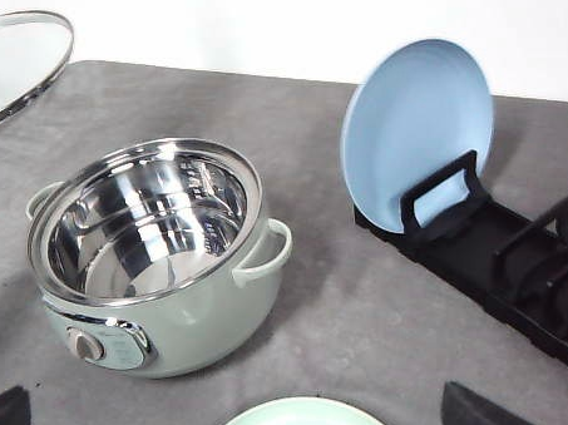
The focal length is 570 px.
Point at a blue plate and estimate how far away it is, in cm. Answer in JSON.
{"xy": [421, 110], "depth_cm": 61.2}
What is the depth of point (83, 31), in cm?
110.0
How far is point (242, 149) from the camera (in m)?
0.83
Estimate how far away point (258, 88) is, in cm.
93.5
